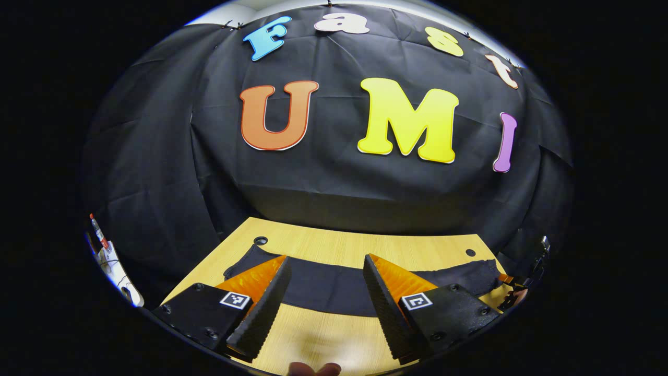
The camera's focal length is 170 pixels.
Operator: how far away is the spot at pixel (x=383, y=128) from the camera in this shot
Give it in cm. Write numbers in words.
Robot: forty-nine centimetres
Operator: Give the 3D distance separating the wooden table near (x=323, y=245) and the spot at pixel (x=361, y=161). Give it in cm. Write numbers in words.
Robot: thirty-eight centimetres
Operator: What's the range from the camera to the spot at pixel (x=381, y=296)? Give it in cm. Write numbers in words.
Robot: eight centimetres
Operator: The spot at pixel (x=243, y=241) is how far from the camera? Give it in cm. Write numbers in words.
Robot: fifty-eight centimetres
Operator: distance the spot at pixel (x=381, y=296) and the spot at pixel (x=243, y=241)
Give it in cm. Write numbers in words.
Robot: sixty-six centimetres
Operator: What's the camera's distance to the spot at pixel (x=340, y=251)? Give it in cm. Write numbers in words.
Robot: fifty-eight centimetres
